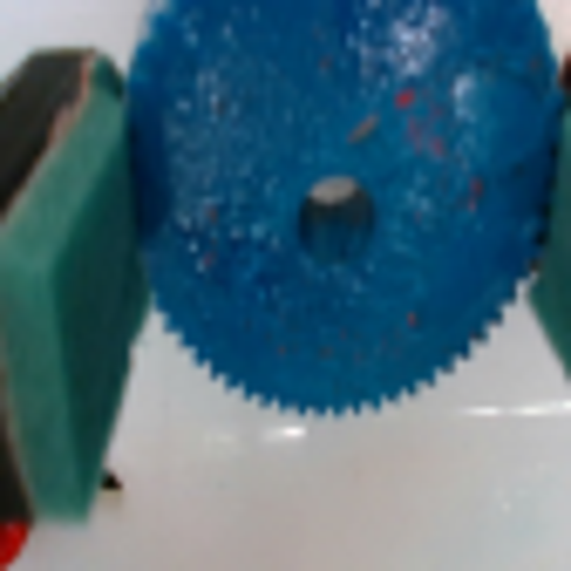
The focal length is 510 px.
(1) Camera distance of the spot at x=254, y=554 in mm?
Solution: 377
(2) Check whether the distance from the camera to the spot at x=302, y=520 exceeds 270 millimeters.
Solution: yes
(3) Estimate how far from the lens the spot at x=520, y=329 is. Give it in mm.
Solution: 318
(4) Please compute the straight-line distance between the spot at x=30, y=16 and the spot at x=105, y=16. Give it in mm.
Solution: 49
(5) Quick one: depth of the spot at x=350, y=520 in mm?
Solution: 362
